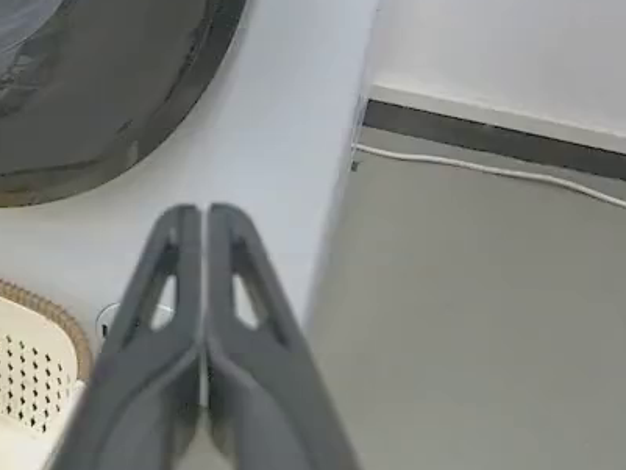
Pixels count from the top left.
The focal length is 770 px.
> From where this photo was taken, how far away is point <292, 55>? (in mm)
433 mm
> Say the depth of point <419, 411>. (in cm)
75.1 cm
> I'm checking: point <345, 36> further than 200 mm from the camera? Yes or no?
yes
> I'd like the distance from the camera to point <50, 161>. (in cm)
46.3 cm
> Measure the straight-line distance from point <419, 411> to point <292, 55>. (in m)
0.427 m
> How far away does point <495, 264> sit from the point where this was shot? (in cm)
92.1 cm
